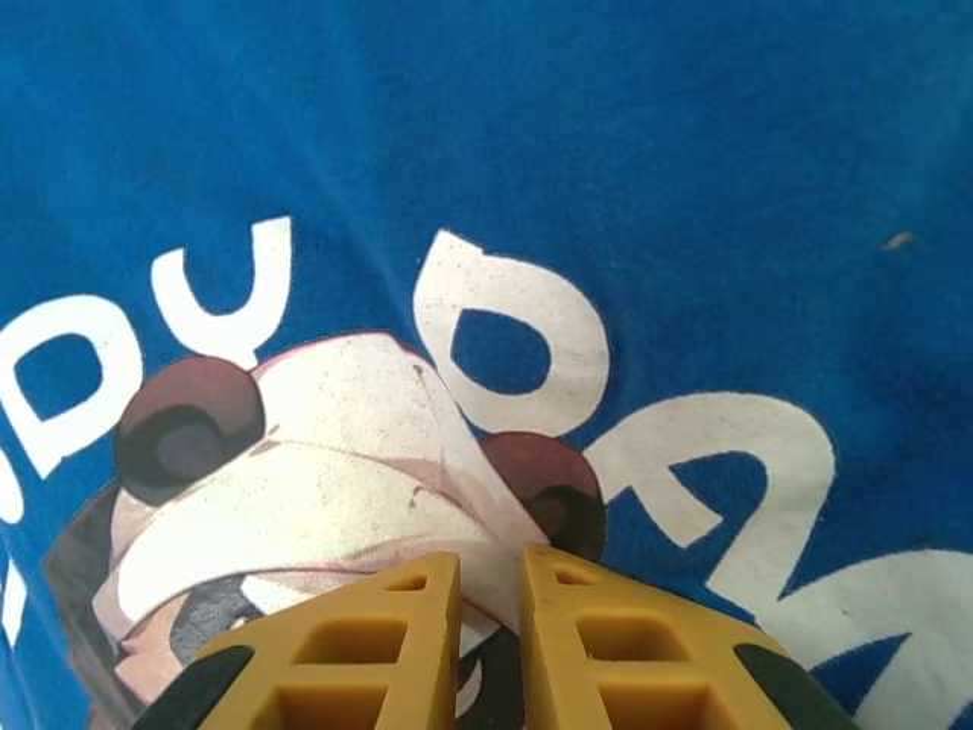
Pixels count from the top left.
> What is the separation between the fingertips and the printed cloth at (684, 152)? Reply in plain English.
The fingertips are 68mm from the printed cloth at (684, 152).
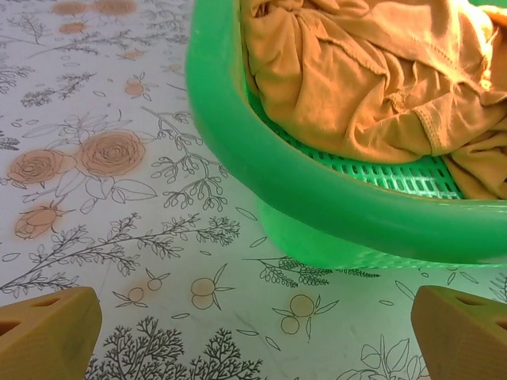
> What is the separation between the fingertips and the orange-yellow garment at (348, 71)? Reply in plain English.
The fingertips are 171mm from the orange-yellow garment at (348, 71).
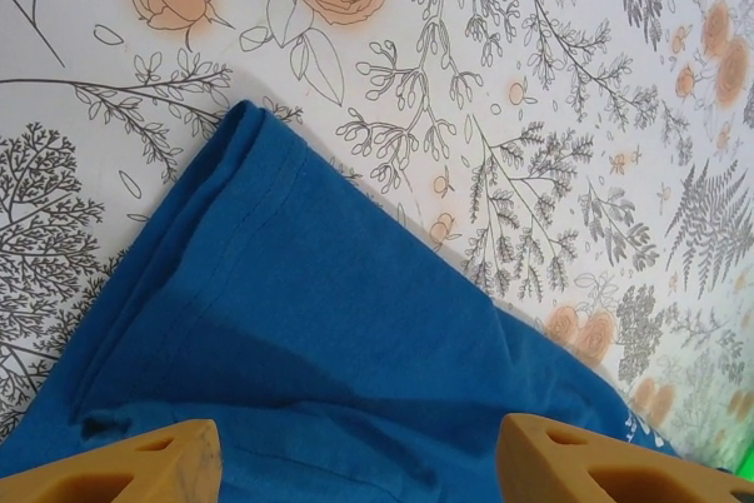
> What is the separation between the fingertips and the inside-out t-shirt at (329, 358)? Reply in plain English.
The fingertips are 94mm from the inside-out t-shirt at (329, 358).
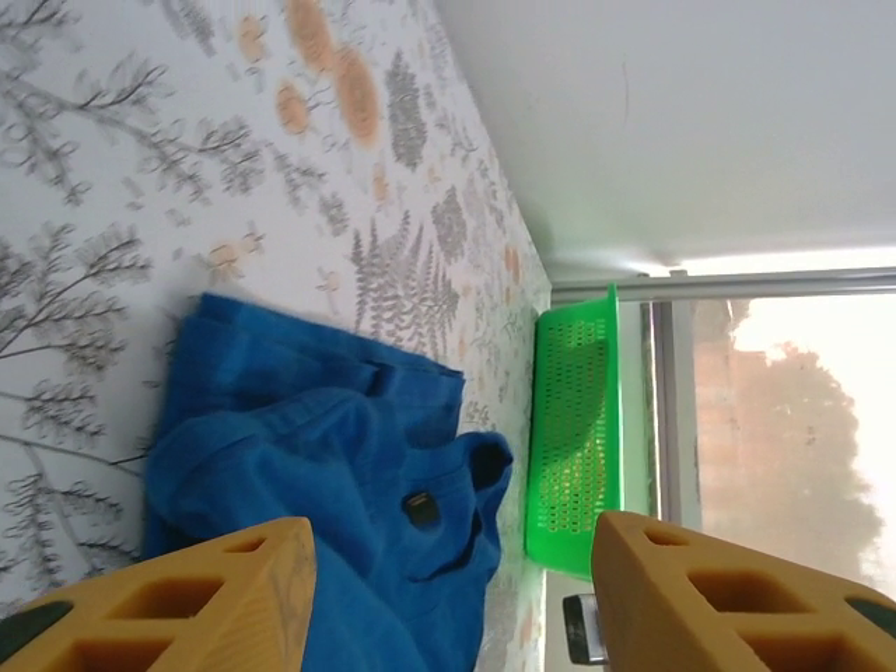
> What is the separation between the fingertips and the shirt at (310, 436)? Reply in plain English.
The fingertips are 77mm from the shirt at (310, 436).
